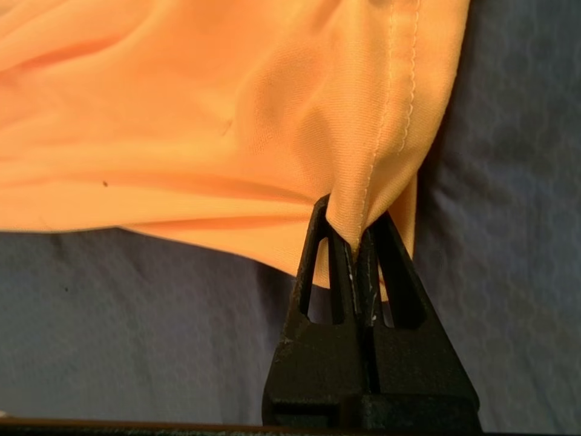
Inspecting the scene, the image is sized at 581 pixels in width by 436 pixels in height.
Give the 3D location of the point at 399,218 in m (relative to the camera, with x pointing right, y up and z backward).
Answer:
(0.034, 0.000, -0.119)

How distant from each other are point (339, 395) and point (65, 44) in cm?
16.3

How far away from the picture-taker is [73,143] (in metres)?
0.172

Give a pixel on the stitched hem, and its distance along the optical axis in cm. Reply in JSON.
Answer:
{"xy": [391, 121], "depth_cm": 10.1}

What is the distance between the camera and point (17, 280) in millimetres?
252

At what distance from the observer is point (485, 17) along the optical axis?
0.104 m

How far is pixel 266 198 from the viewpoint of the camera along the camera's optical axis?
13.6 cm

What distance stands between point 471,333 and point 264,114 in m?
0.095

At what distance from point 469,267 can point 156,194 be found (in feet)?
0.381

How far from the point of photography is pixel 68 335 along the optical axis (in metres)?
0.242

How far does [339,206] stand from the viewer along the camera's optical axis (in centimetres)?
10.9

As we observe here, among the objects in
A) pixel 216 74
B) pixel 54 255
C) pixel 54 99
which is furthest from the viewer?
pixel 54 255

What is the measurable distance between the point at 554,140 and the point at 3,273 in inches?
11.85

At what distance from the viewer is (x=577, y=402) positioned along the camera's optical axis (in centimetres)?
11.1

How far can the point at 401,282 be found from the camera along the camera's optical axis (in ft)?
0.311

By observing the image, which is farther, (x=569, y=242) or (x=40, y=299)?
(x=40, y=299)

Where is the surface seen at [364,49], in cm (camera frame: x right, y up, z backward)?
(1.9, 4.4, -10.1)

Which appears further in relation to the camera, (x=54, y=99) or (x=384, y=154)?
(x=54, y=99)
